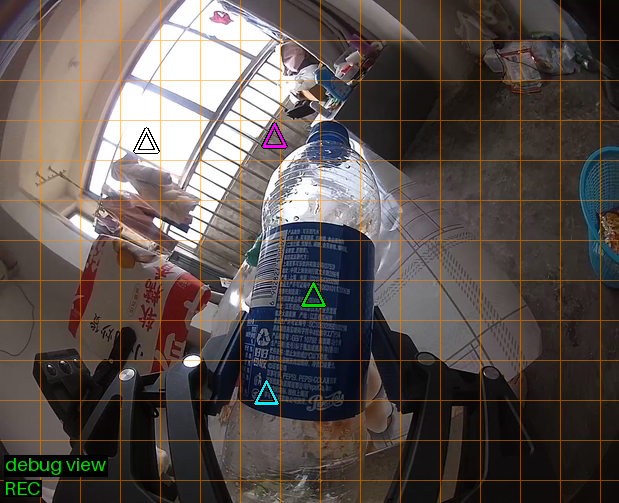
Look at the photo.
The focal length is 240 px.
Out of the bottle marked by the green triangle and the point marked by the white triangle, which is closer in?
bottle marked by the green triangle
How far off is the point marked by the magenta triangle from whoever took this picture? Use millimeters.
2158
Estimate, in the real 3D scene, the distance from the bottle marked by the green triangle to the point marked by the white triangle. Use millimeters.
2881
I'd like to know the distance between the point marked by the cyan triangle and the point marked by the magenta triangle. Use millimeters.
2454
